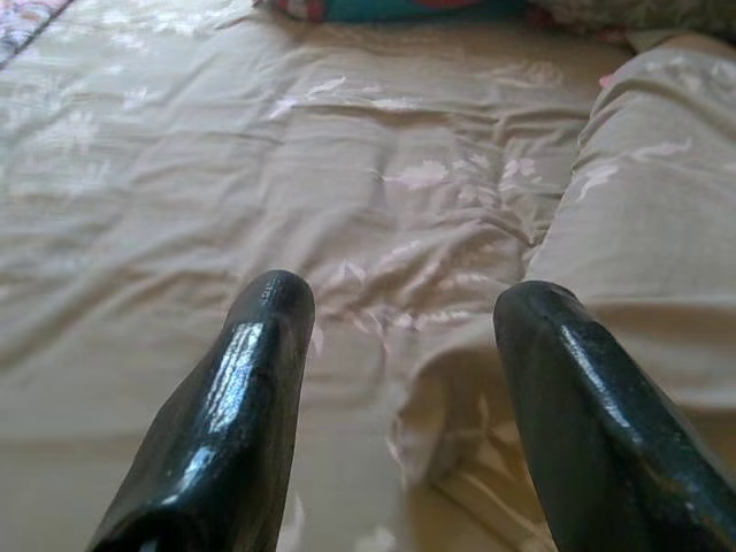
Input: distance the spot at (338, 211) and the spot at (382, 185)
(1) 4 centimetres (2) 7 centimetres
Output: 2
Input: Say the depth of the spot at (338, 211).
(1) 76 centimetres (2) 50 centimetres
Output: 2
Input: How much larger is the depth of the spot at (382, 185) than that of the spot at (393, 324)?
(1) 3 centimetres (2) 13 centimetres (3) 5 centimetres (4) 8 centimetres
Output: 2
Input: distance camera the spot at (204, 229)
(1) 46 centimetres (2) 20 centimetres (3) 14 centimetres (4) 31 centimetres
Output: 1
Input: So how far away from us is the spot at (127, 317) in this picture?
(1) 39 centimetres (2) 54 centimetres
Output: 1
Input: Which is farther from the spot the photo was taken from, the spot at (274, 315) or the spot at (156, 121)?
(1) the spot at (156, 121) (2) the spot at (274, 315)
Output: 1
